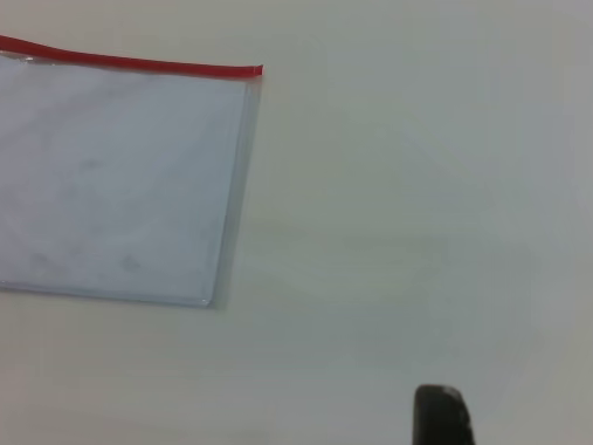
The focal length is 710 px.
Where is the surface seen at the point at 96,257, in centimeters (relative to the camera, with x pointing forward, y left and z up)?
(53.4, 14.8, -2.6)

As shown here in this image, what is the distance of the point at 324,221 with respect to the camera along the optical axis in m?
0.554

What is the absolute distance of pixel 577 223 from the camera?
55.7 cm

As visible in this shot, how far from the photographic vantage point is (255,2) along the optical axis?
68.8 cm

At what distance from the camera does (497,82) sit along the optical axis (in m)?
0.637

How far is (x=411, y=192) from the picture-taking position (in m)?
0.571

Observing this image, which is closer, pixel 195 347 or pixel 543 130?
pixel 195 347

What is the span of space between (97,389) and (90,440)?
1.35 inches

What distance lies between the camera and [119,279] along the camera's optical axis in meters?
0.524

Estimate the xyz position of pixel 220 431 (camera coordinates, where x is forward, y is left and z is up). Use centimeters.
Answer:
(46.5, 5.0, -13.7)

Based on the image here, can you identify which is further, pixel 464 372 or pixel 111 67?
pixel 111 67

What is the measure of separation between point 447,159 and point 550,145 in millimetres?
90

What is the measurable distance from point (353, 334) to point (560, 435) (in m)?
0.152

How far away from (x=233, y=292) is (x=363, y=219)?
118 millimetres

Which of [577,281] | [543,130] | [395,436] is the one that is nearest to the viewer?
[395,436]

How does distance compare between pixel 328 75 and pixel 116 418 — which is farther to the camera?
pixel 328 75

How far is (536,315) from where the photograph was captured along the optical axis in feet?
1.685

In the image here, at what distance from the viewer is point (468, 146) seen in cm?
59.7

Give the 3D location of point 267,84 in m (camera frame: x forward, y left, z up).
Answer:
(0.631, 0.026, 0.121)

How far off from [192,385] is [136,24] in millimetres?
355

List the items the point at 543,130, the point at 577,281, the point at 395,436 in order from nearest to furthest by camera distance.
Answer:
1. the point at 395,436
2. the point at 577,281
3. the point at 543,130

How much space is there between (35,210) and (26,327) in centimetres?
9.8

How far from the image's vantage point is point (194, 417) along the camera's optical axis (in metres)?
0.469
